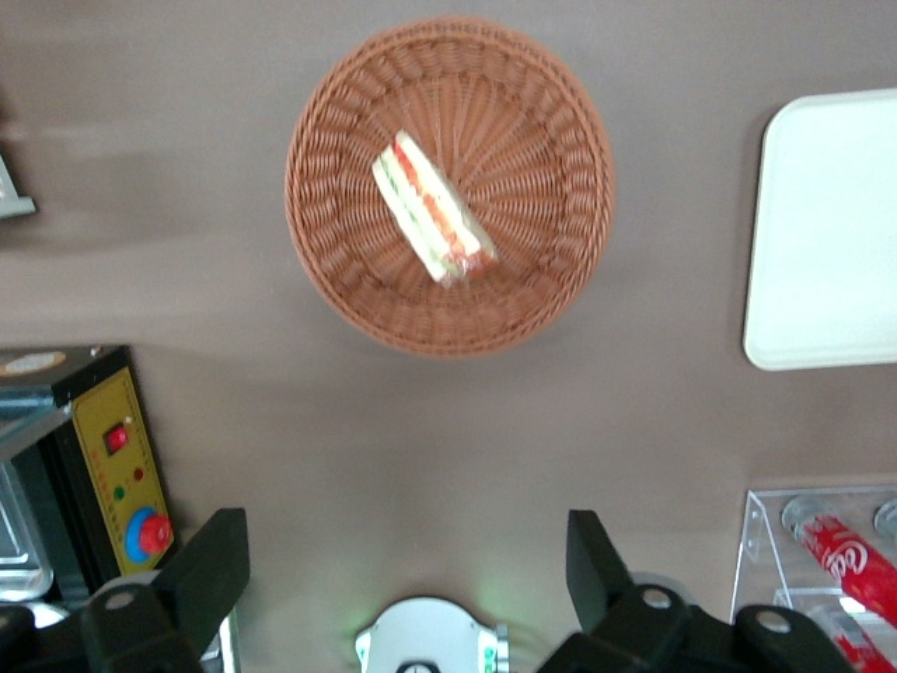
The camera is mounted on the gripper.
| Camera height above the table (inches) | 22 |
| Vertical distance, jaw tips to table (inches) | 16 |
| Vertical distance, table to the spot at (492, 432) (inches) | 0 |
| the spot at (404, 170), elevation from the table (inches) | 2 |
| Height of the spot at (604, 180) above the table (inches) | 2 |
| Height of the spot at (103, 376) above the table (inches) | 2 |
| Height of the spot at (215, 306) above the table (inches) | 0 |
